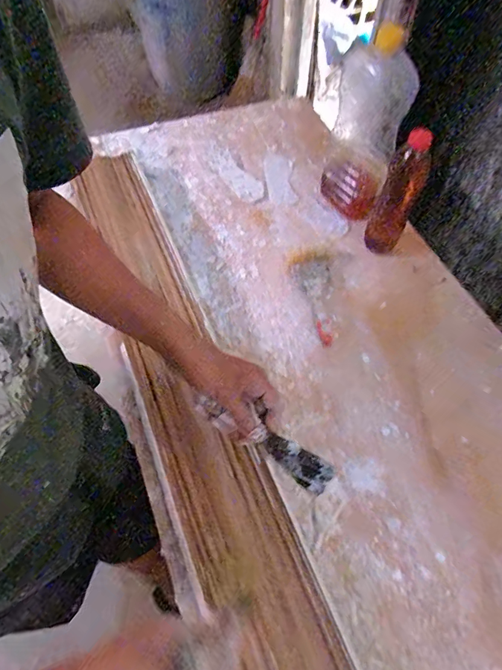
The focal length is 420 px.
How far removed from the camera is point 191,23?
211.5 centimetres

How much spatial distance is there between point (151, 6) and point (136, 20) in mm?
162

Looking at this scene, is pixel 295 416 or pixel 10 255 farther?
pixel 295 416

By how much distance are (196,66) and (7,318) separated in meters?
2.463

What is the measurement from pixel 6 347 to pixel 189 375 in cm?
21.9

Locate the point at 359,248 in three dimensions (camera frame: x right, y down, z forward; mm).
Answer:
(201, -160, 781)

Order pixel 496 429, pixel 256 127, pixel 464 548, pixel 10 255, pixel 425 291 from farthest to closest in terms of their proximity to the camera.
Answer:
pixel 256 127 → pixel 425 291 → pixel 496 429 → pixel 464 548 → pixel 10 255

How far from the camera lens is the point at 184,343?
469mm

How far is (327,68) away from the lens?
2.348 m

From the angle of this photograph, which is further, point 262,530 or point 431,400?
point 431,400

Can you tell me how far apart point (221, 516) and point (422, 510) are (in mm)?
266

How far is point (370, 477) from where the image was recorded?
0.574m

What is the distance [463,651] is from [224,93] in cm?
230.5

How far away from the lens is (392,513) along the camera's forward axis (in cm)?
55.0

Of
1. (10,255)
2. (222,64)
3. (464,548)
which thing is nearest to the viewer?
(10,255)

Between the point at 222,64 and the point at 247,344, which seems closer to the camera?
the point at 247,344

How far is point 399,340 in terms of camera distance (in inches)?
26.64

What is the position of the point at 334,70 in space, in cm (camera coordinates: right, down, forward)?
(47.1, -148.7, 238.7)

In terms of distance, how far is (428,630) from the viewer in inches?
19.10

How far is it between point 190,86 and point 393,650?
8.597 ft

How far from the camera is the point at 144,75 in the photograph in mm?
2467

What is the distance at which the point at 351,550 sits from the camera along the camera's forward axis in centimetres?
52.8

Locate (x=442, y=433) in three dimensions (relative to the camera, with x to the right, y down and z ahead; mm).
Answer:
(278, 143, 614)
